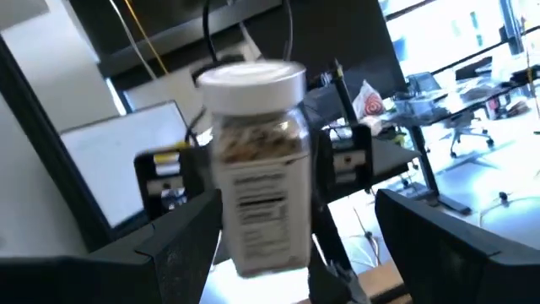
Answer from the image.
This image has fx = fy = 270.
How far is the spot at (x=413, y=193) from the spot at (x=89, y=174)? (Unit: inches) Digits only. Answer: 116.1
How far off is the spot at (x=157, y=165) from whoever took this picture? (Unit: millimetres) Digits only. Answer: 216
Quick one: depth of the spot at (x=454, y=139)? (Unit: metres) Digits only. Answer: 3.313
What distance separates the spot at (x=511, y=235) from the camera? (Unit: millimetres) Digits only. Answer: 1730
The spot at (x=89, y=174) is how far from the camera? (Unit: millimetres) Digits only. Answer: 2350
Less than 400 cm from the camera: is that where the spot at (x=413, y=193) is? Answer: yes
